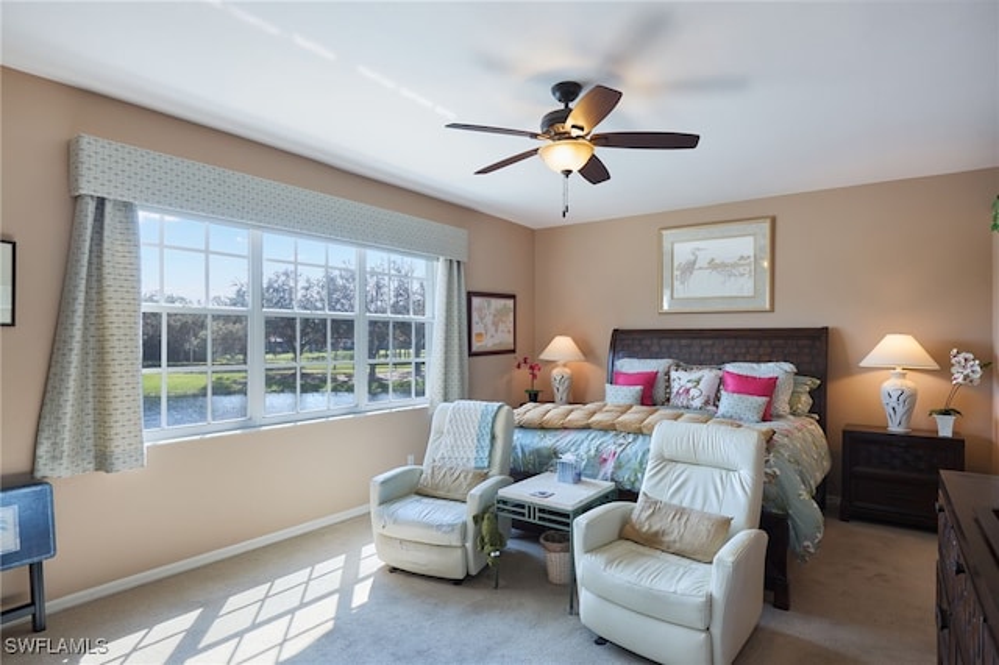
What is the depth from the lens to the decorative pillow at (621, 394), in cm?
489.5
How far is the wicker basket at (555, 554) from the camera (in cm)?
310.8
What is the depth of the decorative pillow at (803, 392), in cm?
451.6
